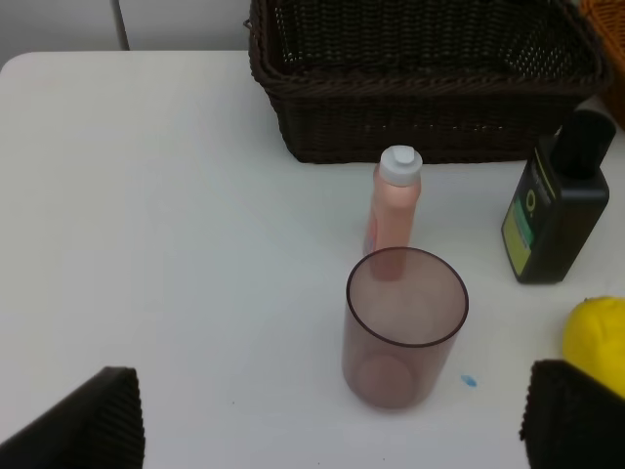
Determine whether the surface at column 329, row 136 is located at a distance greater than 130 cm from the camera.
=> no
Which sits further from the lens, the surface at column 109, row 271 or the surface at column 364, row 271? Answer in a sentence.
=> I'd go with the surface at column 109, row 271.
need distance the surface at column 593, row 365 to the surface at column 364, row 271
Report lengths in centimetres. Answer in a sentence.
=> They're about 15.8 cm apart.
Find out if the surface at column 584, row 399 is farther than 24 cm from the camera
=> no
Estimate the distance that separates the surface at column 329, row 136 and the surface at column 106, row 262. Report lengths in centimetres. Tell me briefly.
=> 21.6 cm
